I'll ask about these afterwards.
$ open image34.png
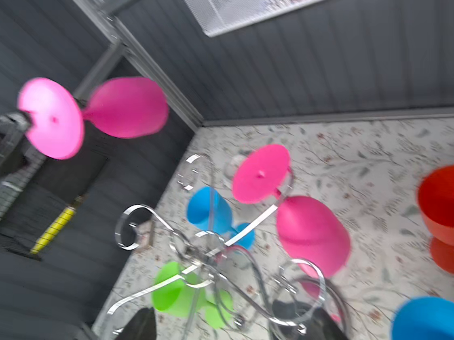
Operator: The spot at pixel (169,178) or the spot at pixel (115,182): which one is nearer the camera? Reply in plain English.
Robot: Of the spot at pixel (169,178) and the spot at pixel (115,182), the one in front from the camera's view is the spot at pixel (115,182).
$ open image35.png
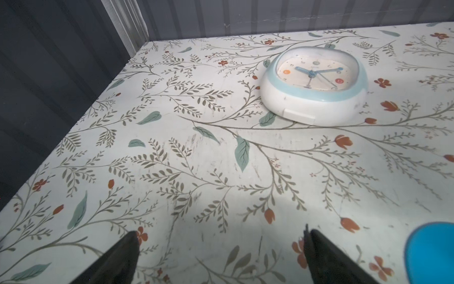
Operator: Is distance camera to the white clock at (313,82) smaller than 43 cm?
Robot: yep
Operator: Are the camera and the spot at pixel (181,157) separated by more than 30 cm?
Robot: nope
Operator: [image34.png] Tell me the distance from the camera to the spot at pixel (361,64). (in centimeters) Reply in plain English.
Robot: From where the picture was taken, the spot at pixel (361,64) is about 58 cm away.
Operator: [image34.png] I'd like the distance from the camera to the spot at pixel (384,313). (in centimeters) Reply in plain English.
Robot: The spot at pixel (384,313) appears at a camera distance of 44 cm.
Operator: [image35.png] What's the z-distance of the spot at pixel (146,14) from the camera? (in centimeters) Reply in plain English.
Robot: Measured from the camera, the spot at pixel (146,14) is 37 cm away.
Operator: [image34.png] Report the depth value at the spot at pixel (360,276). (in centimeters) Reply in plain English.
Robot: The camera is separated from the spot at pixel (360,276) by 48 cm.
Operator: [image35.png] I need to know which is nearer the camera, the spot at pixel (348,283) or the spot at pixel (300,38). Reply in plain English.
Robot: Of the spot at pixel (348,283) and the spot at pixel (300,38), the shallower in depth is the spot at pixel (348,283).
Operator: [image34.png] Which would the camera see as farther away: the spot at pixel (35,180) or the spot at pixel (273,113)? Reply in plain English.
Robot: Of the spot at pixel (35,180) and the spot at pixel (273,113), the one with the larger depth is the spot at pixel (273,113).
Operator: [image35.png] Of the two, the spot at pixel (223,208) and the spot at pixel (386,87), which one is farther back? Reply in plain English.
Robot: Between the spot at pixel (223,208) and the spot at pixel (386,87), the object deeper in the scene is the spot at pixel (386,87).
